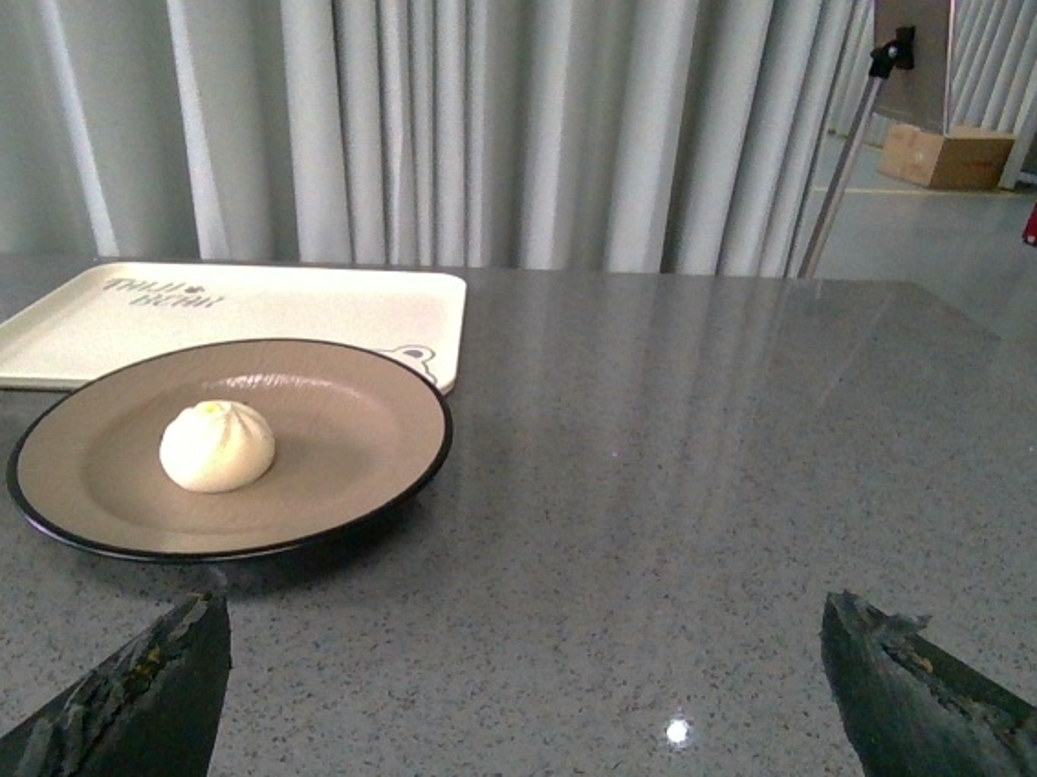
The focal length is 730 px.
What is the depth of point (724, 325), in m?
0.669
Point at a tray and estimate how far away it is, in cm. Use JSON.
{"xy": [118, 316], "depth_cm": 65.9}
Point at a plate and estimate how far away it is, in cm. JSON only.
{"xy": [360, 422], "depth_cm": 43.4}
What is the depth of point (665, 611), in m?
0.342
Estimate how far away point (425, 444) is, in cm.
38.5
